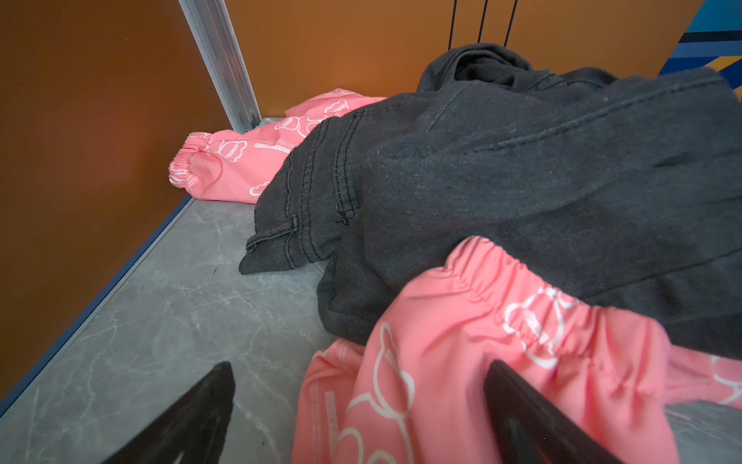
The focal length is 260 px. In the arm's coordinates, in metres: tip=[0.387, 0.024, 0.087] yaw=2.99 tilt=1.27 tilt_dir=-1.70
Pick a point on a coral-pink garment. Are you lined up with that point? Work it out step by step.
Coral-pink garment: at (392, 403)
Where the gripper would land if lowered straight down: (363, 385)
Error right in the image ≈ 0.011 m
Error up in the image ≈ -0.006 m
Image right, in the arm's axes = (cos(yaw), sin(yaw)) = (cos(2.99), sin(2.99)) = (-0.989, 0.151)
Image up, in the arm's axes = (-sin(yaw), cos(yaw)) = (-0.151, -0.989)
Move = error right × image right + error up × image up = 0.011 × (-0.989, 0.151) + (-0.006) × (-0.151, -0.989) = (-0.010, 0.008) m
New position = tip + move = (0.387, 0.024) + (-0.010, 0.008) = (0.377, 0.032) m
Length of the move = √((-0.010)² + 0.008²) = 0.013 m
Lined up (within 0.02 m)? 0.013 < 0.02, so yes
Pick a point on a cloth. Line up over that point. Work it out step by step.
Cloth: at (581, 166)
Where the gripper would land if lowered straight down: (363, 385)
Error right in the image ≈ 0.102 m
Error up in the image ≈ 0.069 m
Image right, in the arm's axes = (cos(yaw), sin(yaw)) = (cos(2.99), sin(2.99)) = (-0.989, 0.151)
Image up, in the arm's axes = (-sin(yaw), cos(yaw)) = (-0.151, -0.989)
Move = error right × image right + error up × image up = 0.102 × (-0.989, 0.151) + 0.069 × (-0.151, -0.989) = (-0.111, -0.053) m
New position = tip + move = (0.387, 0.024) + (-0.111, -0.053) = (0.276, -0.029) m
Length of the move = √((-0.111)² + (-0.053)²) = 0.123 m
Lined up before moving (within 0.02 m)? 0.123 ≥ 0.02, so no
